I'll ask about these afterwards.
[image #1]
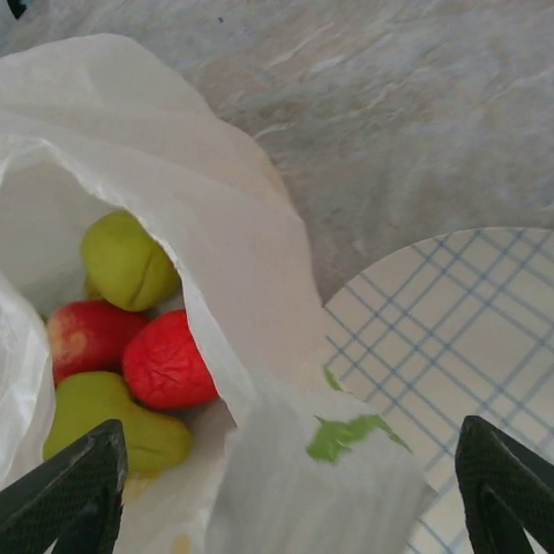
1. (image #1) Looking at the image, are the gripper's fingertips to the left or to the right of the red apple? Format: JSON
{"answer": "right"}
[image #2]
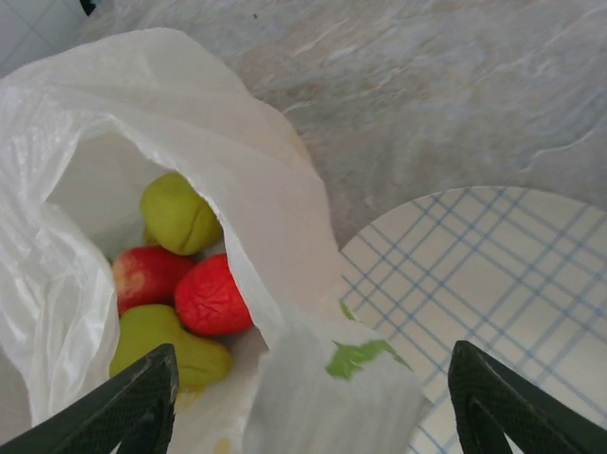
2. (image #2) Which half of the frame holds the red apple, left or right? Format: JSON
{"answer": "left"}
